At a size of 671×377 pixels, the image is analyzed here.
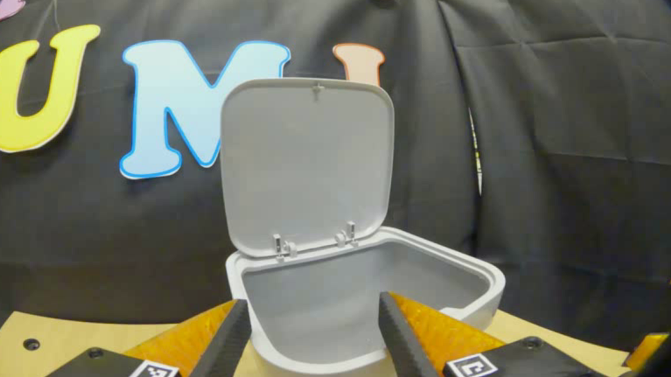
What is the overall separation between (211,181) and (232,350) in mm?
566

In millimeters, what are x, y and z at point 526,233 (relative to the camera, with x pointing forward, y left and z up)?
(789, -661, -180)

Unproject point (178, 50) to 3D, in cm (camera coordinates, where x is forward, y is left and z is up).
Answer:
(52.2, 37.5, 38.4)

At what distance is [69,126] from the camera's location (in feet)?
1.351

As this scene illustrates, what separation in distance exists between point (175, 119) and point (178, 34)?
0.868ft

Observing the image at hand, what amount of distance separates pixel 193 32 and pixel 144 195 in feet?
1.579

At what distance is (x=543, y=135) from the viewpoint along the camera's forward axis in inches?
29.72

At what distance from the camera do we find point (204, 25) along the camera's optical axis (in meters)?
0.550

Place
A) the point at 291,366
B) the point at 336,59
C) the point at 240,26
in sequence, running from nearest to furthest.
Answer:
the point at 291,366, the point at 240,26, the point at 336,59

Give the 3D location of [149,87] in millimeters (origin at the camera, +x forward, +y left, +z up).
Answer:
(503, 427, 265)

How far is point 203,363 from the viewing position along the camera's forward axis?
78 mm

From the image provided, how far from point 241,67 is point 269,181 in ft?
1.586

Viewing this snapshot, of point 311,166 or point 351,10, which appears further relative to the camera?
point 351,10

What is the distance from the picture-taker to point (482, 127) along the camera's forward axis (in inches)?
35.18

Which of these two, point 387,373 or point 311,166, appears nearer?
point 387,373

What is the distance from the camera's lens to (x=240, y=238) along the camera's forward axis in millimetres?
299

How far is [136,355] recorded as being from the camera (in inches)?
2.74

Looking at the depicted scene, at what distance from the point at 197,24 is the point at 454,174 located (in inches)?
38.42

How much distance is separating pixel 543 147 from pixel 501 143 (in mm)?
164

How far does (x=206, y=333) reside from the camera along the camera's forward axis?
0.103m

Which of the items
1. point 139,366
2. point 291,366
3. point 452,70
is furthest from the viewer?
point 452,70

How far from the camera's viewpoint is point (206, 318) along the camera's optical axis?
118mm

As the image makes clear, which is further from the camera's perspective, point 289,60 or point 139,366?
point 289,60
